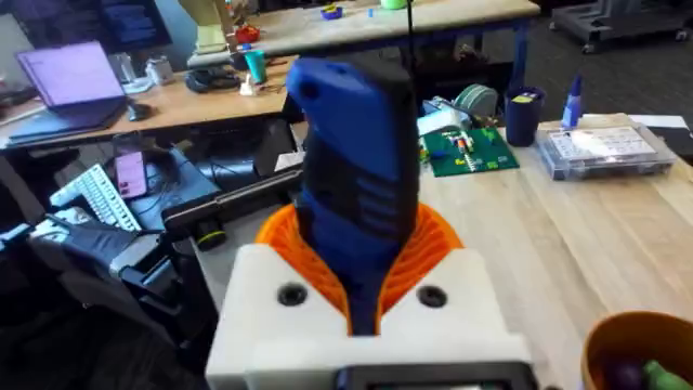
The estimated depth of the point at (161, 360) from the camera is 1.458 m.
The distance of the point at (534, 246) from the point at (655, 355) is about 0.215 m.
Seen from the camera, of the point at (198, 304) and the point at (619, 124) the further one is the point at (619, 124).
Subtracting the depth of the point at (655, 355) from that of the point at (567, 270) gives 0.154 m.
The point at (243, 164) has a depth from the camera of 1.505 m.
As far as I can tell, the point at (534, 246) is 0.589 m from the camera.
